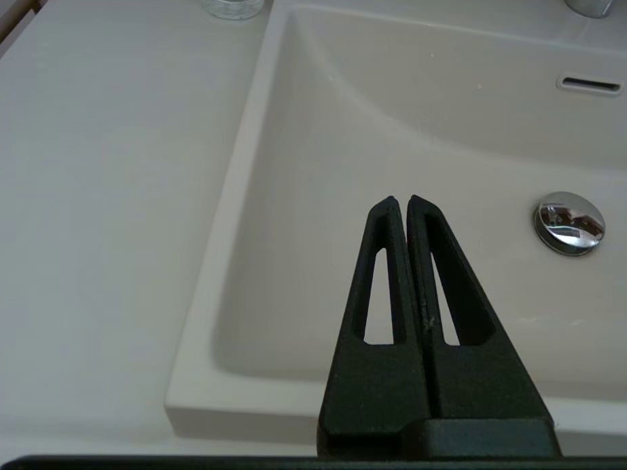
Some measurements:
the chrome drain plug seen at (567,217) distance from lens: 17.3 inches
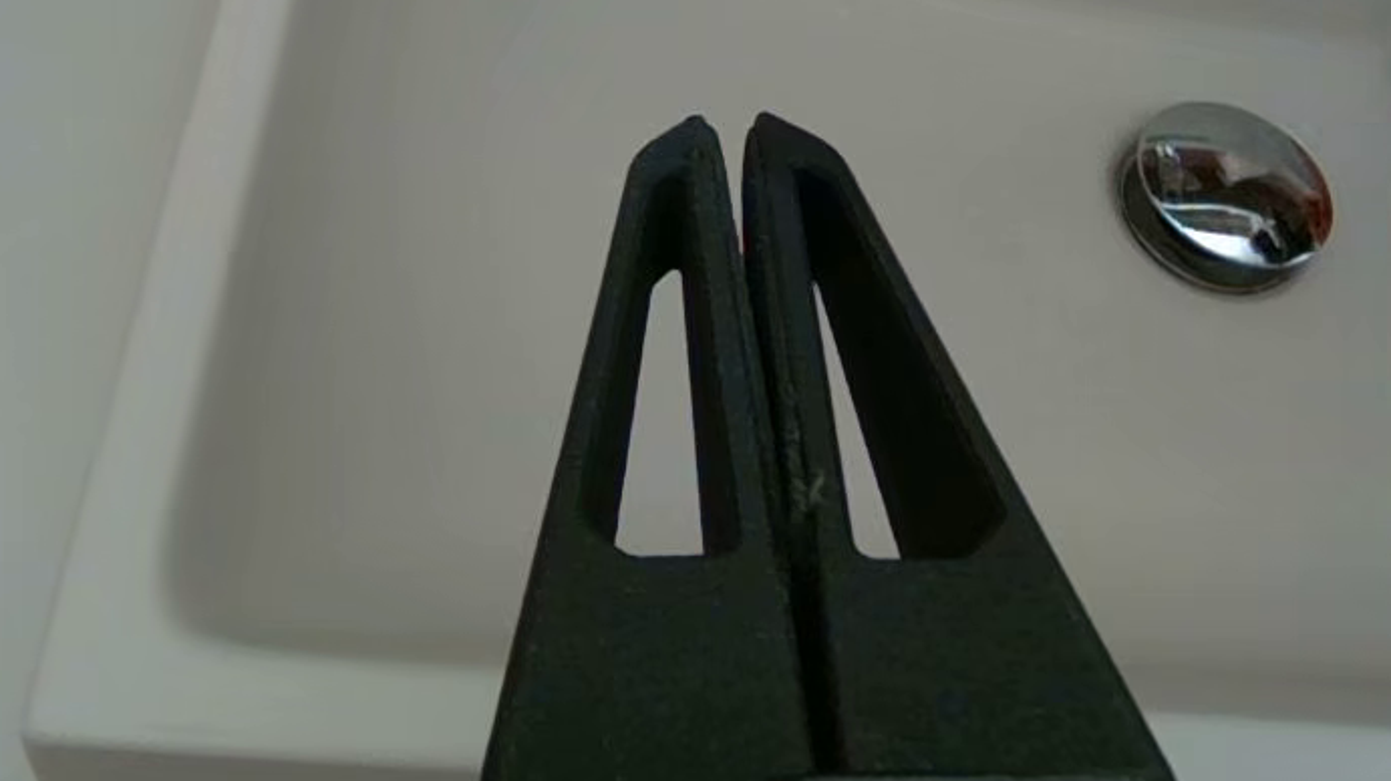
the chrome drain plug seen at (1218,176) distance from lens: 17.3 inches
